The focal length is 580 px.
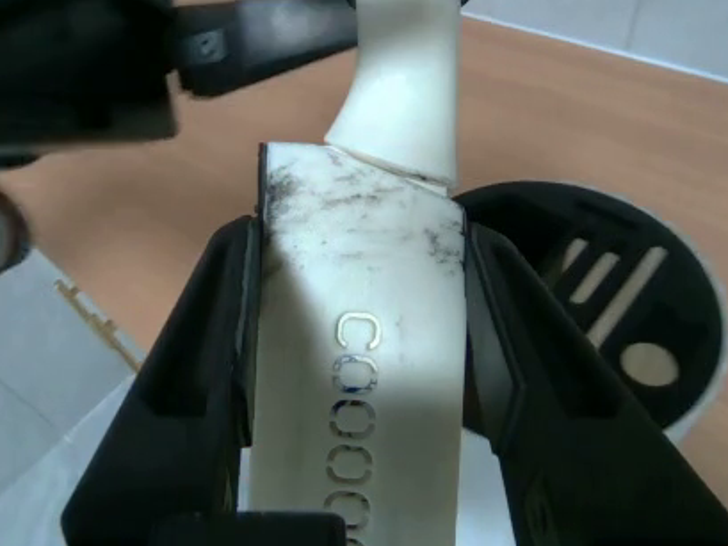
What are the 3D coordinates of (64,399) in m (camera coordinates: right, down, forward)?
(-0.667, 0.282, 1.239)

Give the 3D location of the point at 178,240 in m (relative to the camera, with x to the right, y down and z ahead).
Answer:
(-0.195, -0.034, 0.591)

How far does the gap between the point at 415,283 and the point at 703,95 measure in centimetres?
64.3

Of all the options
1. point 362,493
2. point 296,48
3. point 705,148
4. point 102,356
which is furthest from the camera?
point 102,356

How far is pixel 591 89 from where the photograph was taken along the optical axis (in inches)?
25.87

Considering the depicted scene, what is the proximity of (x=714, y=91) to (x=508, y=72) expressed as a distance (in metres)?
0.21

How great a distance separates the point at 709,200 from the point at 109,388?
1251 millimetres

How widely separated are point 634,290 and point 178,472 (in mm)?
233

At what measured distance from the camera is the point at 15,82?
0.12m

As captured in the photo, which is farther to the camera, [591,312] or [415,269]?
[591,312]

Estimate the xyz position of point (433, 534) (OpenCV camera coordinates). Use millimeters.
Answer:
(14, 53, 120)

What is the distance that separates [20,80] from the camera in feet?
0.39

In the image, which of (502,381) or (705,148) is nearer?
(502,381)

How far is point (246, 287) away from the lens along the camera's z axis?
102 mm

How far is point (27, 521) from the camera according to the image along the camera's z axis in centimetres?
118.7

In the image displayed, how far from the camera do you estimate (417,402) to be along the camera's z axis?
0.12 meters

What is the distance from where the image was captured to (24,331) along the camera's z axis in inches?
42.81

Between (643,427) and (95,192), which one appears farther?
(95,192)

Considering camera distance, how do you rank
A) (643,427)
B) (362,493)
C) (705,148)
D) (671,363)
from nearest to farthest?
(643,427) < (362,493) < (671,363) < (705,148)

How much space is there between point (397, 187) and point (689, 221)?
1.604 feet

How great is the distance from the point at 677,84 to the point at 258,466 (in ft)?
2.24

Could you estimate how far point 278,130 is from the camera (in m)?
0.68

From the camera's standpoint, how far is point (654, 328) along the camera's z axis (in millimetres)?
246
